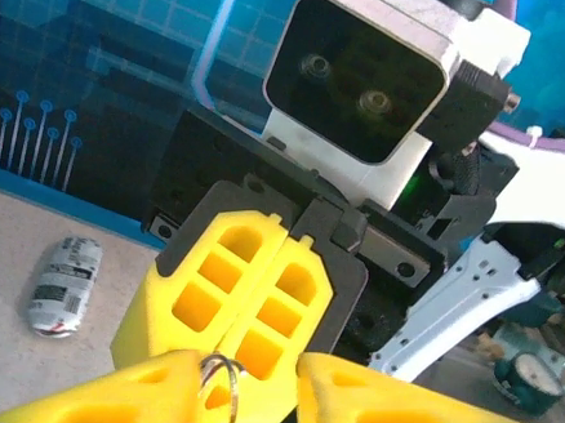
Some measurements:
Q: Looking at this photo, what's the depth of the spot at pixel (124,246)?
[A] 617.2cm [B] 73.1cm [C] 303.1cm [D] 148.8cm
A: B
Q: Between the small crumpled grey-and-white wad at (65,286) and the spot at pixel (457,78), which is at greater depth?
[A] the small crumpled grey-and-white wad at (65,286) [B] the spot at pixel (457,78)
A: A
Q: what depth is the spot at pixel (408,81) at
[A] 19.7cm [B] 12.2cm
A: B
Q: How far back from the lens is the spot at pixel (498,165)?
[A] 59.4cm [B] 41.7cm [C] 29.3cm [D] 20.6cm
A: C
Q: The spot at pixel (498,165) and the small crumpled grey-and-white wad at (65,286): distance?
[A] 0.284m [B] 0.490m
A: B
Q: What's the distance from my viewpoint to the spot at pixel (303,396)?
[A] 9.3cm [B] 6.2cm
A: A
